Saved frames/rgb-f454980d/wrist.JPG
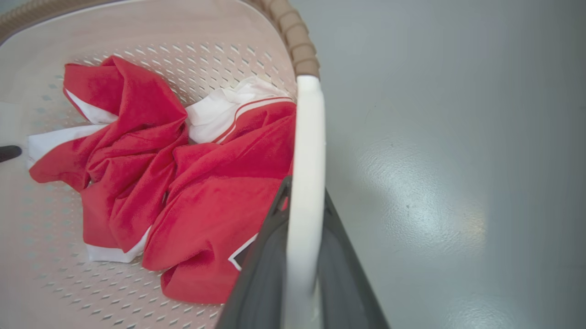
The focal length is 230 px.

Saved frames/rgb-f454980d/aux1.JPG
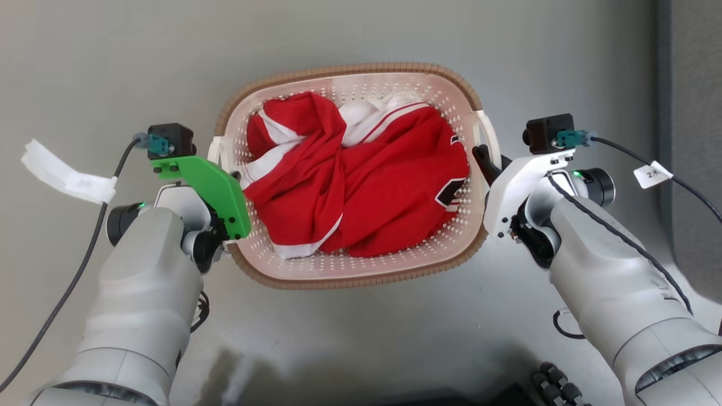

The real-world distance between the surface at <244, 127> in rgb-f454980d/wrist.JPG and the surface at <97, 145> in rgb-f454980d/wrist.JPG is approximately 138 millimetres.
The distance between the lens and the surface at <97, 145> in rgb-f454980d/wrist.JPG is 201 millimetres.
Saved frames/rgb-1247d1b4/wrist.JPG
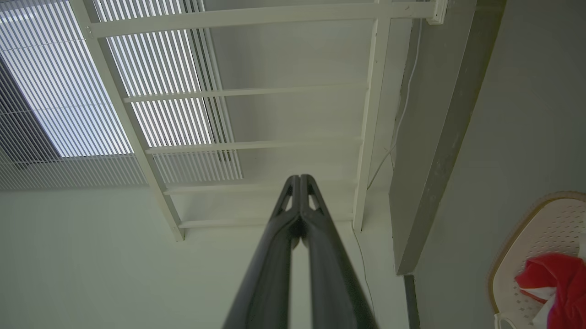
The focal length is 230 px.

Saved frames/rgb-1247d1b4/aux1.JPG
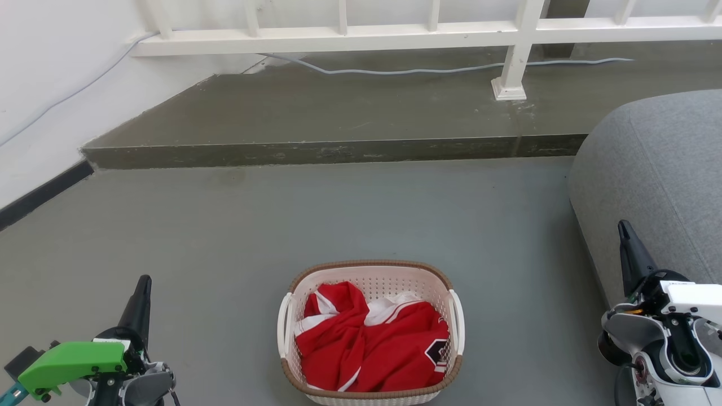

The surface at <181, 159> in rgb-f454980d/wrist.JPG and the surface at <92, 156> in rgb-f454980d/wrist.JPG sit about 76 millimetres from each other.
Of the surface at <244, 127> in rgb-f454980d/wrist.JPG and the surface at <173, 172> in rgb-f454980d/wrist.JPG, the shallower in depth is the surface at <244, 127> in rgb-f454980d/wrist.JPG.
